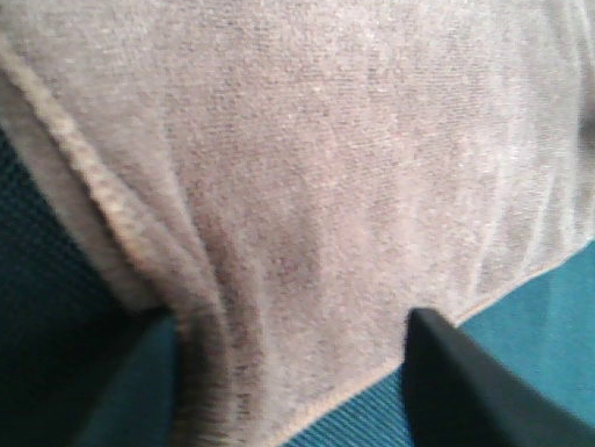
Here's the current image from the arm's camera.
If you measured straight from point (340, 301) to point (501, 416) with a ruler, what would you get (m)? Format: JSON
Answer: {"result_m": 0.077}
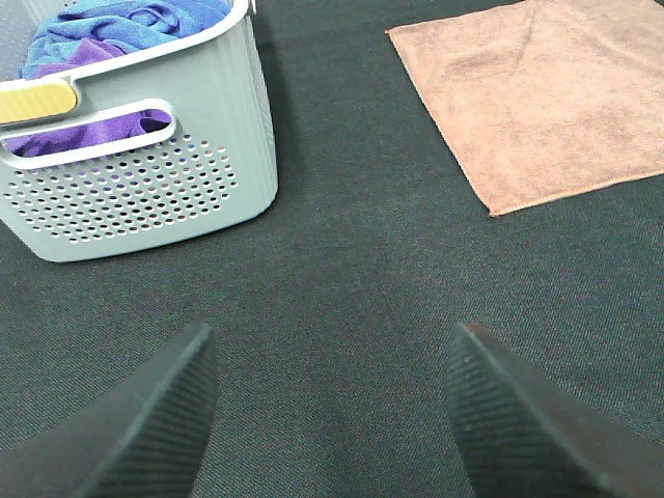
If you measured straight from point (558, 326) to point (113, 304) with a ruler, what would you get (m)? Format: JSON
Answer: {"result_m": 0.349}
